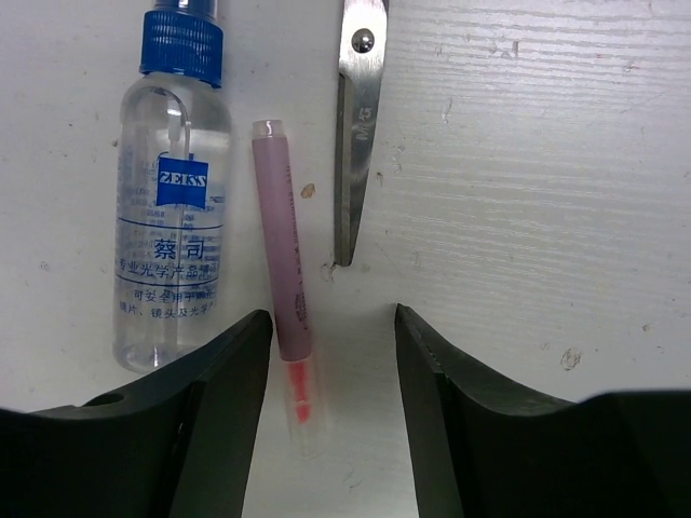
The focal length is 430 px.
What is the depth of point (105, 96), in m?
0.14
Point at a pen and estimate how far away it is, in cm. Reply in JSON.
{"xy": [270, 142], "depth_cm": 14.0}
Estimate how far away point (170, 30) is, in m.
0.12
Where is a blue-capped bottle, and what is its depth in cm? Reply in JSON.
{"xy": [174, 164], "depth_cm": 11.9}
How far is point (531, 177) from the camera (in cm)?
13.6
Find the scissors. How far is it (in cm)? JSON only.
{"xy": [351, 172], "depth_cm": 14.0}
